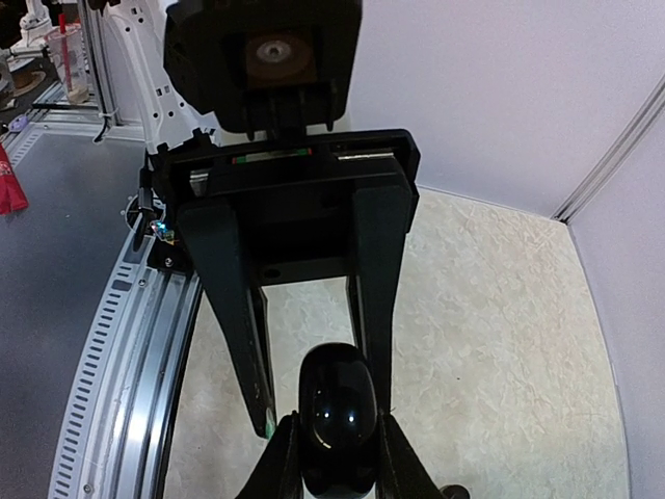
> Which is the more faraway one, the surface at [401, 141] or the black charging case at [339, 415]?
surface at [401, 141]
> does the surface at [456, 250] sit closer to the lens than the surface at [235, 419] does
no
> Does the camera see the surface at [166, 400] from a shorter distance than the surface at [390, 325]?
no
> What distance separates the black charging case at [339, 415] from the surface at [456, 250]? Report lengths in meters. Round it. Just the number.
0.54
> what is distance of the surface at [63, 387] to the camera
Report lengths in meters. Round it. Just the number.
0.32
